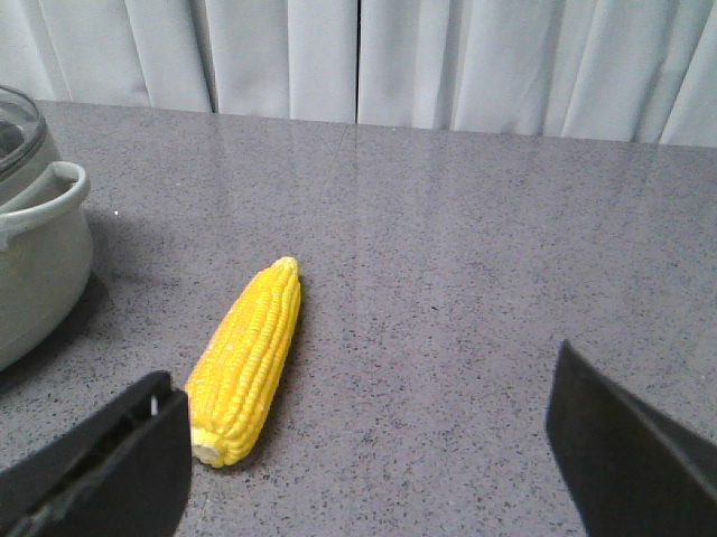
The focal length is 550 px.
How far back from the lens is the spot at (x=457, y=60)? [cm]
68.8cm

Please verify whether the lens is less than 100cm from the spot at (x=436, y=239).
Yes

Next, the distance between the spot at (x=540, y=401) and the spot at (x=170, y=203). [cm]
40.1cm

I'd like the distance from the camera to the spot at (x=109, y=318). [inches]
16.8in

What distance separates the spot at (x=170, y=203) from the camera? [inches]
22.4in

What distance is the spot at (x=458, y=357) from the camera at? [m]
0.400m

